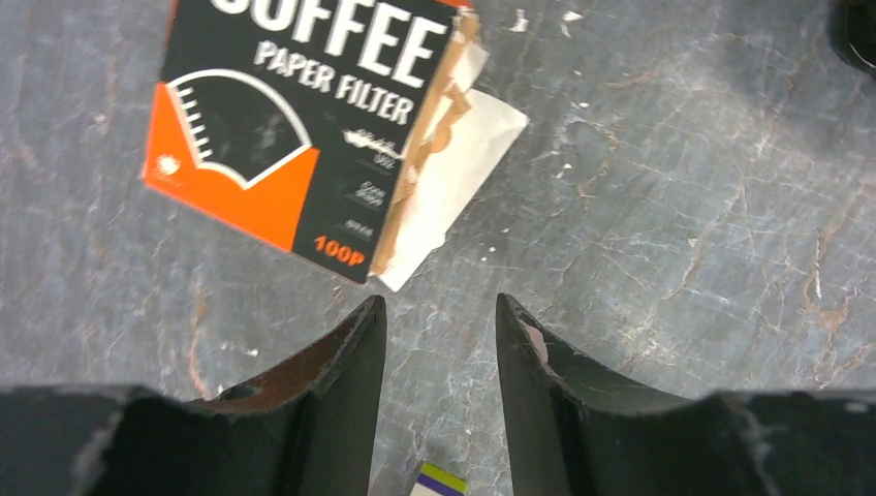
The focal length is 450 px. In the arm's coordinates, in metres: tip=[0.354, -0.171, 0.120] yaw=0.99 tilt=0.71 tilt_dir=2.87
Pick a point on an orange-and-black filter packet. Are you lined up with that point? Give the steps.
Orange-and-black filter packet: at (293, 88)
Where the gripper would land if lowered straight down: (489, 241)
Offset right in the picture ≈ -0.081 m
Offset up in the picture ≈ 0.078 m
Picture right, in the arm's axes = (cos(yaw), sin(yaw)) = (cos(0.99), sin(0.99)) = (0.549, 0.836)
Picture up, in the arm's axes = (-sin(yaw), cos(yaw)) = (-0.836, 0.549)
Move = offset right × picture right + offset up × picture up = -0.081 × (0.549, 0.836) + 0.078 × (-0.836, 0.549) = (-0.110, -0.025) m
Target = tip + move = (0.354, -0.171) + (-0.110, -0.025) = (0.244, -0.196) m
Distance to move = √((-0.110)² + (-0.025)²) = 0.113 m
Lined up (within 0.02 m)? 0.113 ≥ 0.02, so no
